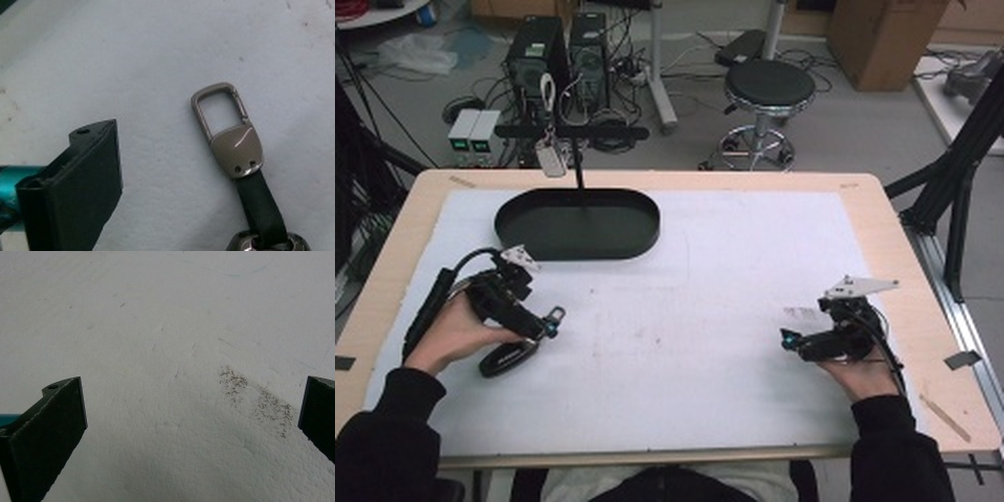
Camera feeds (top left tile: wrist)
> Need to know the nearer one: the spot at pixel (34, 112) or the spot at pixel (285, 249).
the spot at pixel (285, 249)
> Need to know the nearer one: the spot at pixel (280, 228) or the spot at pixel (3, 143).
the spot at pixel (280, 228)
> Quick one: depth of the metal clasp at (219, 103)? Roughly is fine. Say it as you would aloud.
six inches
> Find the depth of the spot at pixel (276, 62). Roughly is fine. Say it as you would aloud.
six inches
> More than 3 inches between the camera and the spot at pixel (112, 34)?
yes
> Guess how far the spot at pixel (256, 99) is from the lens. Roughly is fine. Say it as you would aloud.
six inches
